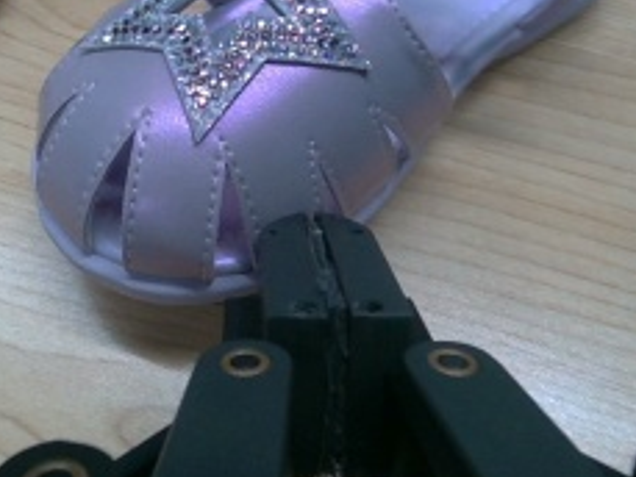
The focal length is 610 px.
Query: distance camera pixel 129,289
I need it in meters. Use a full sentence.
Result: Pixel 129,289 appears at a camera distance of 0.112 meters.
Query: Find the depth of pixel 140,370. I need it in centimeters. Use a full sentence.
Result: Pixel 140,370 lies at roughly 12.0 centimeters from the camera.
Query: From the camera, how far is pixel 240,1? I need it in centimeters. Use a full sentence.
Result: Measured from the camera, pixel 240,1 is 9.4 centimeters away.
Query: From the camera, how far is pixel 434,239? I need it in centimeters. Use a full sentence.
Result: Pixel 434,239 has a depth from the camera of 14.1 centimeters.
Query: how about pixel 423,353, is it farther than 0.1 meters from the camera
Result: No
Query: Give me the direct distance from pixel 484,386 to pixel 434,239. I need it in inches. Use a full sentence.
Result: In the real scene, pixel 484,386 and pixel 434,239 are separated by 2.9 inches, point to point.
